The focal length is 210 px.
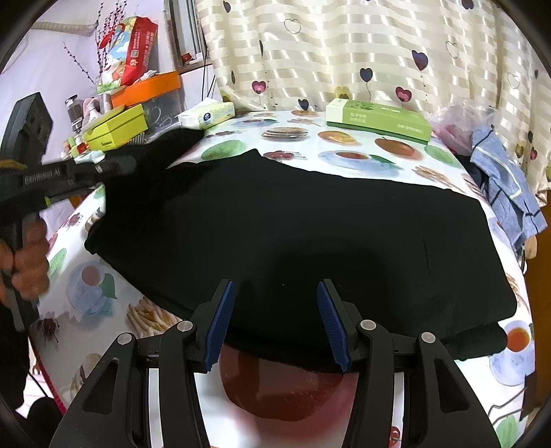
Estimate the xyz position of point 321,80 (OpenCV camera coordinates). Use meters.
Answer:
(0.135, -0.431, 0.482)

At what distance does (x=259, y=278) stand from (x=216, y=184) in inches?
5.65

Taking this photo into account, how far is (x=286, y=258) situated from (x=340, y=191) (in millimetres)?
97

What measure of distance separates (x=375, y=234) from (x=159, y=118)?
800mm

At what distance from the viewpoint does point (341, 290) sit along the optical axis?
0.451 ft

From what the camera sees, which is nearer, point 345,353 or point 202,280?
point 345,353

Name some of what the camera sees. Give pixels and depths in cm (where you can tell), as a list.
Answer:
- food-print cloth [344,155]: 30.3 cm
- heart-print curtain [344,45]
- green box [379,121]: 36.1 cm
- tissue pack [207,115]: 47.5 cm

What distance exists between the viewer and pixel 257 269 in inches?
6.24

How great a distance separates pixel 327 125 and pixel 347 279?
395 mm

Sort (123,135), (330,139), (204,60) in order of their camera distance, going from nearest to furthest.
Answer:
(330,139)
(123,135)
(204,60)

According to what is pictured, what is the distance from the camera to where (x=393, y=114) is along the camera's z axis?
35.4 cm

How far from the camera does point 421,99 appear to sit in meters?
0.402

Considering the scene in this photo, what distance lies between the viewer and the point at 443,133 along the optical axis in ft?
1.295

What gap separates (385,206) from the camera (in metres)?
0.187

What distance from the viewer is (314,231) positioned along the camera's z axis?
178 millimetres

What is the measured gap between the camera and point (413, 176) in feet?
0.823

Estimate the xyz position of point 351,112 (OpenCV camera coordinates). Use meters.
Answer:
(0.164, -0.251, 0.375)

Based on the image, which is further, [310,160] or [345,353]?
[310,160]
